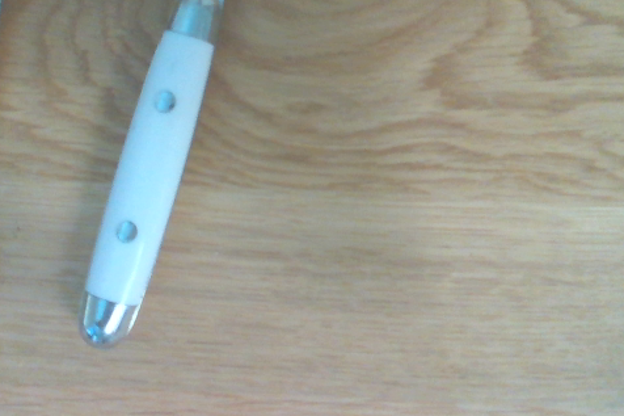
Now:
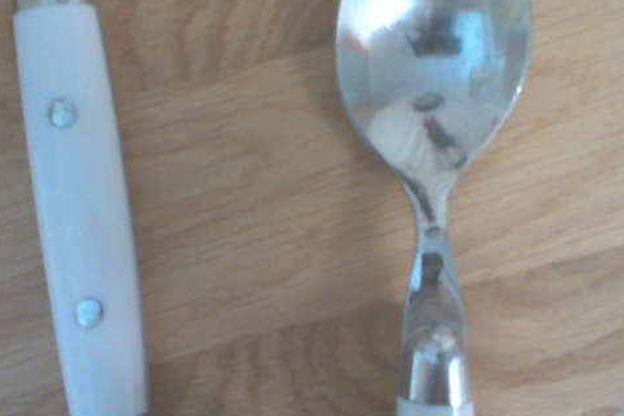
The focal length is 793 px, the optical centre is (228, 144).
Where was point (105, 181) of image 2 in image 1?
out of view
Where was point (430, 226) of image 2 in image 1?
out of view
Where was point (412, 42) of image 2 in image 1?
out of view
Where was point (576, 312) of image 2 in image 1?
[316, 30]
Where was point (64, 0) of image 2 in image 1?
out of view
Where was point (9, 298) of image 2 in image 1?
out of view
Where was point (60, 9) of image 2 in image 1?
out of view
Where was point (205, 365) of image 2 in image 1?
out of view
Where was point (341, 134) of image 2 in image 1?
out of view
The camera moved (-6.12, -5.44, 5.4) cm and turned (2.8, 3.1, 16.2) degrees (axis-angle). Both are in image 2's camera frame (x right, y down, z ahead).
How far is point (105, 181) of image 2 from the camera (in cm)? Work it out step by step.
Match in image 1: out of view, so can't triangulate
Estimated depth ≈ 13.7 cm
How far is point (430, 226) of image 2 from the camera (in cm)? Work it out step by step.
Match in image 1: out of view, so can't triangulate
Estimated depth ≈ 14.1 cm
